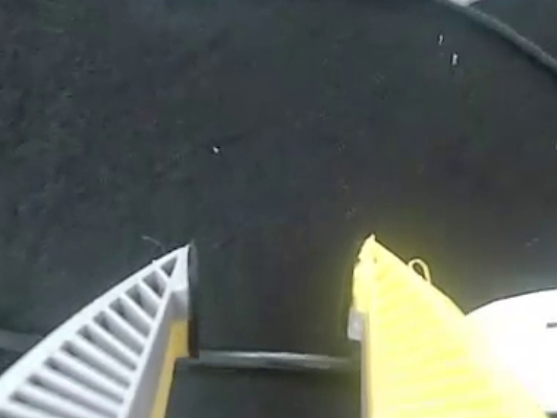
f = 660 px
**How far away does pixel (x=192, y=50) sit from the point where this was shot in cm? Format: JSON**
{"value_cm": 21.4}

**camera to pixel (x=260, y=104) distance pls
[cm] Format: JSON**
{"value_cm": 21.0}

**Along the viewing direction, how far away is pixel (x=173, y=101) in cm? Format: JSON**
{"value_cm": 20.5}

**How far is pixel (x=37, y=30) from me, looking through this camera in cm? Format: JSON**
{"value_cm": 20.9}

**I need to know: is pixel (x=540, y=216) over 30 cm from the camera? Format: JSON**
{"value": false}

**How far are pixel (x=53, y=178) and pixel (x=192, y=50) from each other in cm? Format: JSON**
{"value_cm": 6.1}

